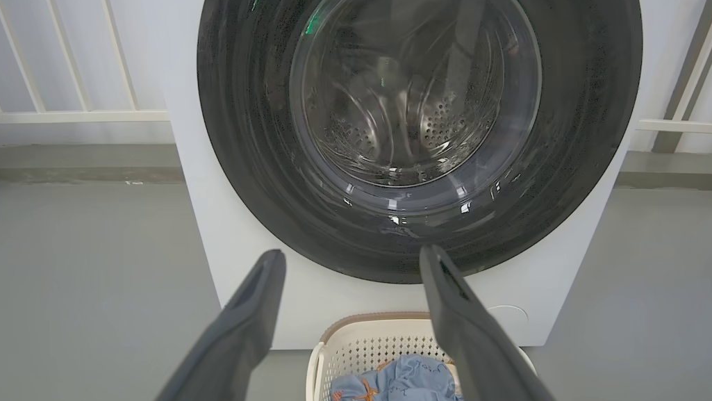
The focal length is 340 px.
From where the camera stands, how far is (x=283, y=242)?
18.41 inches

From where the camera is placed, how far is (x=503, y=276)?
0.543m

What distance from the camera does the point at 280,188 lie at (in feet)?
1.429

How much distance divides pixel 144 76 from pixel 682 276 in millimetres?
1699

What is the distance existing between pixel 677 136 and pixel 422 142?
154.9 centimetres

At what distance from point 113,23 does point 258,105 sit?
1.049 metres

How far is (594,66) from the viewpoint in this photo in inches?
13.85

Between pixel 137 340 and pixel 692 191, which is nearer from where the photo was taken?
pixel 137 340

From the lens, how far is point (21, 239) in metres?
0.946

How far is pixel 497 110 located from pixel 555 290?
32.4 cm

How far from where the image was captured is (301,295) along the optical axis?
552mm

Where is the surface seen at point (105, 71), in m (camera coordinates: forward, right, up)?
(1.153, -0.851, 0.440)

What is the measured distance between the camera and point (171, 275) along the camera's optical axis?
825mm

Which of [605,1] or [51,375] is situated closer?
[605,1]

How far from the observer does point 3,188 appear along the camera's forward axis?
3.992ft

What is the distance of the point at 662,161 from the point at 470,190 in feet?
4.689

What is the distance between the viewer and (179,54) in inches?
15.03

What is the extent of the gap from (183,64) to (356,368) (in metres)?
0.513

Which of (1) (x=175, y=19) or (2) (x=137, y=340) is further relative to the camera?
(2) (x=137, y=340)

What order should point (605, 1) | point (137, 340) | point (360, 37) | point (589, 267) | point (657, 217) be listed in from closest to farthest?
point (605, 1)
point (360, 37)
point (137, 340)
point (589, 267)
point (657, 217)

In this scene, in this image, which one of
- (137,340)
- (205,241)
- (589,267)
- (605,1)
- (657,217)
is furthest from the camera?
(657,217)

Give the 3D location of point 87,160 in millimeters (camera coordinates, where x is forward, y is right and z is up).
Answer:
(1248, -984, 147)

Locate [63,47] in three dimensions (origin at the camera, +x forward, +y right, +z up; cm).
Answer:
(107.7, -94.3, 49.3)
